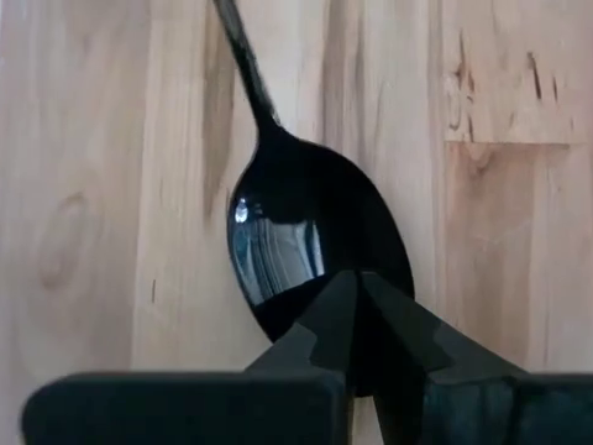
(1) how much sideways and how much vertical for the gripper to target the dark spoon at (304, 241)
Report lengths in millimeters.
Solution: Roughly 16 mm left and 12 mm up.
